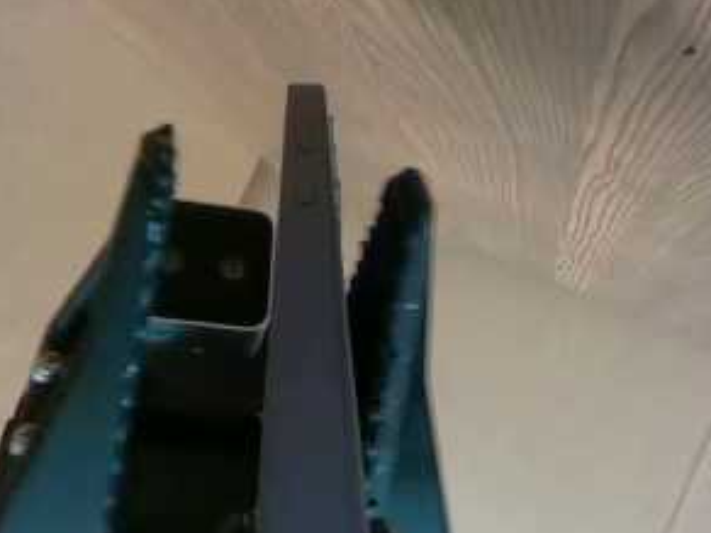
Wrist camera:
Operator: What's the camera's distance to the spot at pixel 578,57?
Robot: Approximately 12.4 inches.
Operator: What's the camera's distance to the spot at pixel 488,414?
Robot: Approximately 39.3 inches.
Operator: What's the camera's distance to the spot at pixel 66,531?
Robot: Approximately 5.6 inches.
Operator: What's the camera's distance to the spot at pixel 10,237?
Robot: Approximately 23.4 inches.
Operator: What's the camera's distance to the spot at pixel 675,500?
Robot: Approximately 37.5 inches.
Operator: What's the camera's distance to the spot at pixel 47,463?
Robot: Approximately 5.4 inches.
